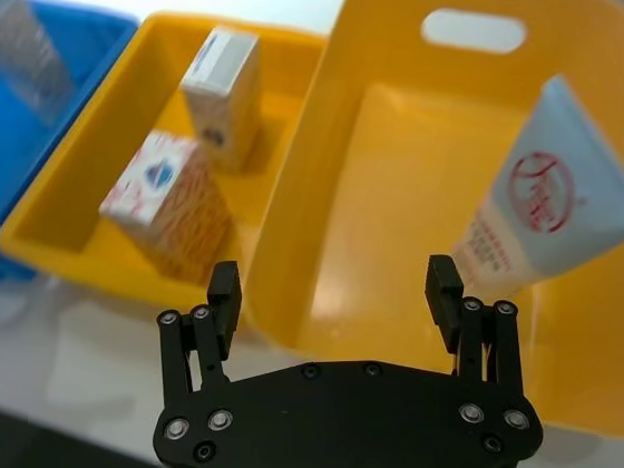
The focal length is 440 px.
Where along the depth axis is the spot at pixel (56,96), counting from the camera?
about 0.381 m

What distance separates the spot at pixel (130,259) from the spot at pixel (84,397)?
about 0.104 m

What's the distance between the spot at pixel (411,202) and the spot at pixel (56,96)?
about 0.324 m

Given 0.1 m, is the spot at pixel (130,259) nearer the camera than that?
nope

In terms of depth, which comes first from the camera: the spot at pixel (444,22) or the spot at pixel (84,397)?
the spot at pixel (84,397)

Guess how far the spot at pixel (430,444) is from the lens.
about 0.100 m

